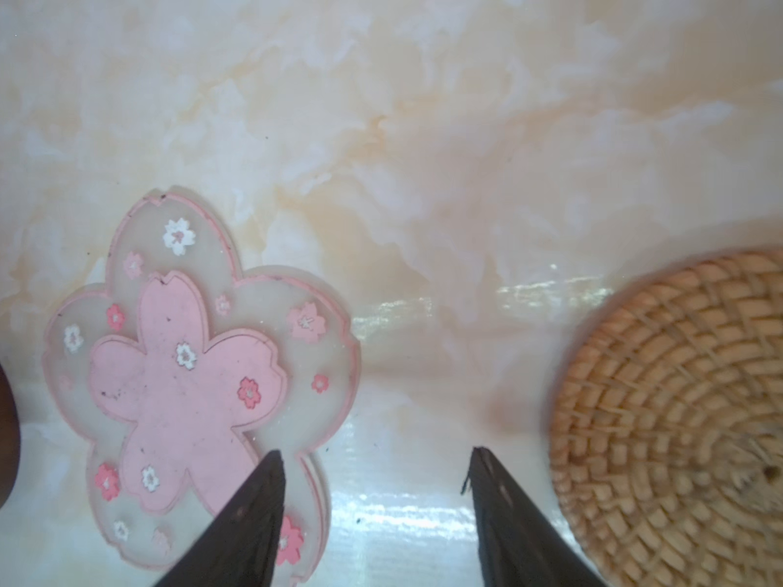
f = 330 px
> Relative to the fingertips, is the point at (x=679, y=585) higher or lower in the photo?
The point at (x=679, y=585) is lower in the photo.
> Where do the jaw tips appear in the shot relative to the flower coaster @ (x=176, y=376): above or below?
The jaw tips appear below the flower coaster @ (x=176, y=376) in the shot.
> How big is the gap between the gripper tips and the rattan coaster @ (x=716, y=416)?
I'd put it at 9.4 cm.
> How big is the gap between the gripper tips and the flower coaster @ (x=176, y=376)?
I'd put it at 9.4 cm.
